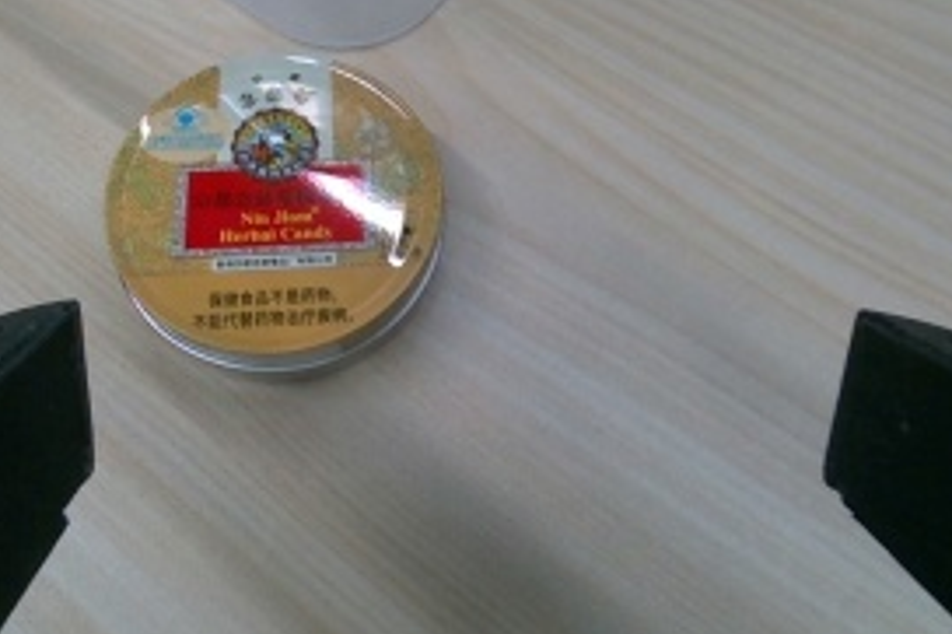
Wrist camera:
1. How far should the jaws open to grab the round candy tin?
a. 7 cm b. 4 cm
a
